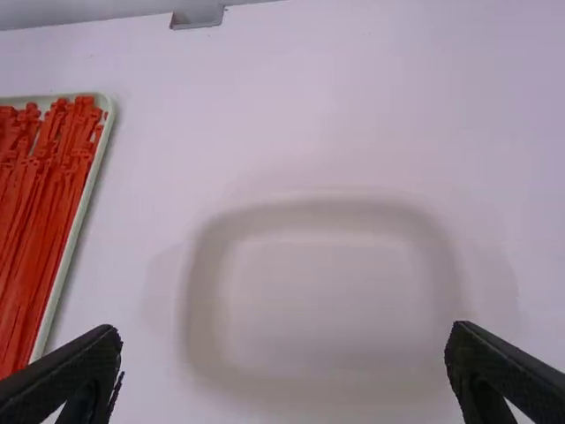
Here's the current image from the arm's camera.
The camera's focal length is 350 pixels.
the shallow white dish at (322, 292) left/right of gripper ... right
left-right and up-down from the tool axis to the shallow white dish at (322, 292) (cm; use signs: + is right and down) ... [3, 9]
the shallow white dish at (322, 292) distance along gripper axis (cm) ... 14
